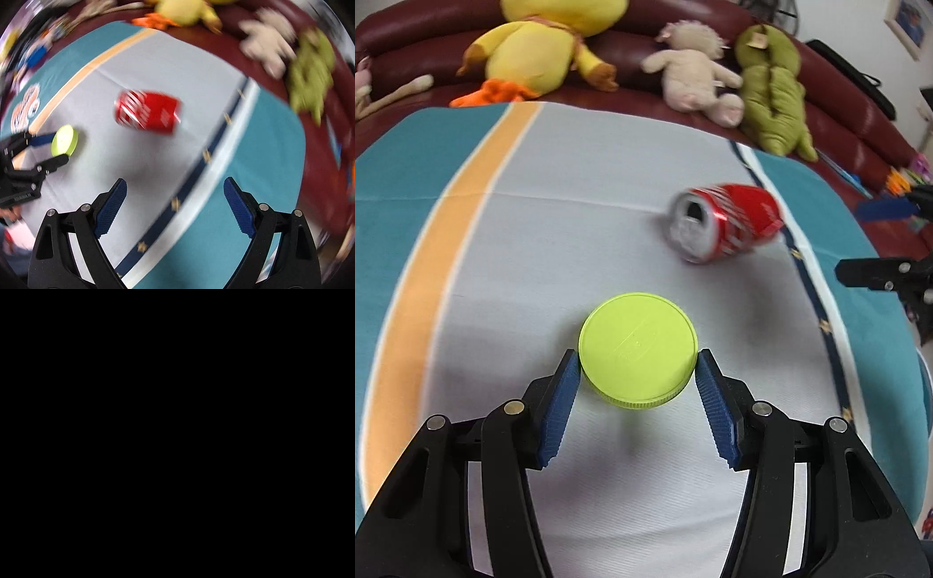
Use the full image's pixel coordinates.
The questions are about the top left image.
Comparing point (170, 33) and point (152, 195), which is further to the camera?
point (170, 33)

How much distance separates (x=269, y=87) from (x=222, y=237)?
499 millimetres

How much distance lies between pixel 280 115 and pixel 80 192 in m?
0.474

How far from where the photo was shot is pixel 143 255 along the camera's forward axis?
15.6cm

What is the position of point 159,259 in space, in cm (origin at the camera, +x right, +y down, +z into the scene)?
(-2.5, 18.4, 15.6)

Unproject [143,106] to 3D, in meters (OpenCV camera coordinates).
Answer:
(-0.044, -0.050, 0.179)

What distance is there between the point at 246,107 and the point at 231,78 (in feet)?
0.273

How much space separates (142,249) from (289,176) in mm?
323

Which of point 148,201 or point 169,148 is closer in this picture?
point 148,201

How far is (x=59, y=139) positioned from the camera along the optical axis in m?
0.151

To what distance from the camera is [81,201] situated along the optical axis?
0.171 m

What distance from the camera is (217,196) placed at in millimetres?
200

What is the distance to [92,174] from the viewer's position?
0.615ft

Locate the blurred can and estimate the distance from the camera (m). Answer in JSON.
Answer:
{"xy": [147, 112], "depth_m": 0.180}

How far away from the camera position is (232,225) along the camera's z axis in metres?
0.186

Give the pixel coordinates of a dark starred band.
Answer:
(188,189)

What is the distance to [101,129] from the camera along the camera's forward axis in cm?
21.2

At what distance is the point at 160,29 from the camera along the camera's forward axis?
415mm

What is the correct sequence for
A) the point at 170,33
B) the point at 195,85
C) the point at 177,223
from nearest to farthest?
1. the point at 177,223
2. the point at 195,85
3. the point at 170,33
